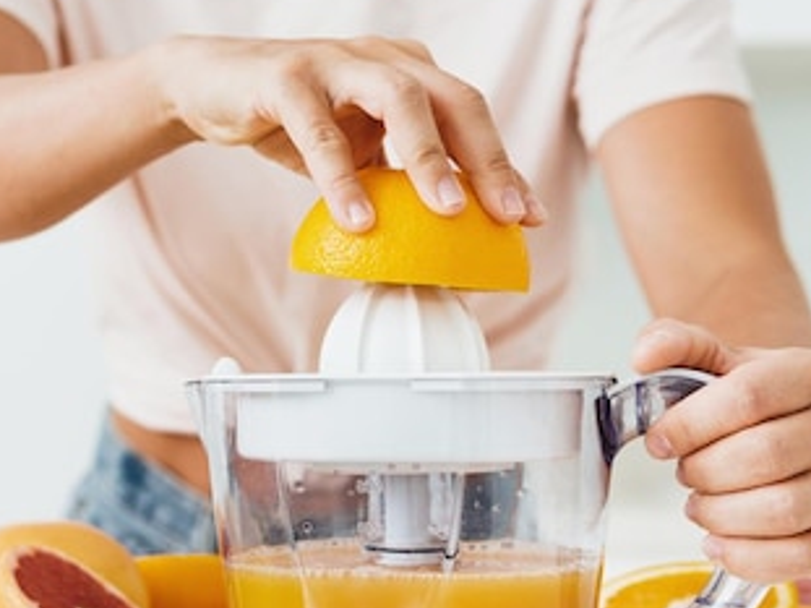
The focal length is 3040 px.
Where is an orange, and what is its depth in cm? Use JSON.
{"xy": [413, 241], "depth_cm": 102.8}
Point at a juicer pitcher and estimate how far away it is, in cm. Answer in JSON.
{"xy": [428, 580], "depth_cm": 101.5}
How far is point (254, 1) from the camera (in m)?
1.665
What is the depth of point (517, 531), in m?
1.031
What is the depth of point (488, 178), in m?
1.058
